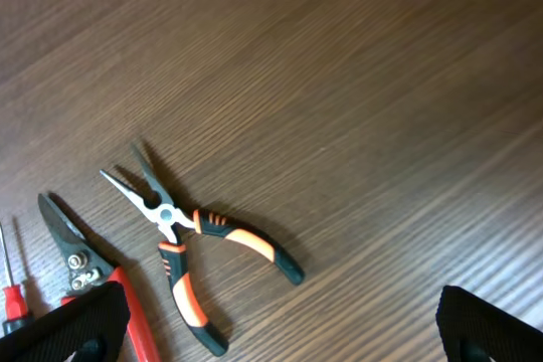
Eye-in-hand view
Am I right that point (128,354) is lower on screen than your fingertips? Yes
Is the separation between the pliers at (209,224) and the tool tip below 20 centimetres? Yes
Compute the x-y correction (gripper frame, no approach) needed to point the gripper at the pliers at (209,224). Left: 5.1 centimetres; down: 5.1 centimetres
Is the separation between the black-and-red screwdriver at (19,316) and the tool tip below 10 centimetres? No
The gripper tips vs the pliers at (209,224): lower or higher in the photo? Lower
